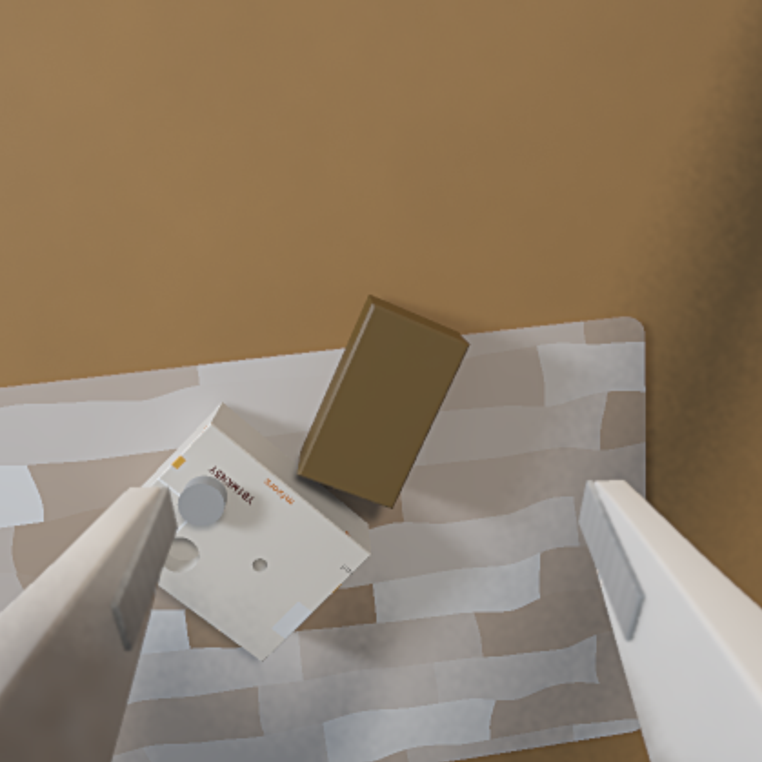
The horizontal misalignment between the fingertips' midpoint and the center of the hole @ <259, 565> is 9.5 cm.
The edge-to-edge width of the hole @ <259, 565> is 0.6 cm.
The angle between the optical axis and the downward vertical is 17 degrees.
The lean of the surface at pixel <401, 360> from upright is 90 degrees.
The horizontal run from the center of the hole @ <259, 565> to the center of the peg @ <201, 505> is 3.5 cm.
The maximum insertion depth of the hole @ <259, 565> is 0.5 cm.
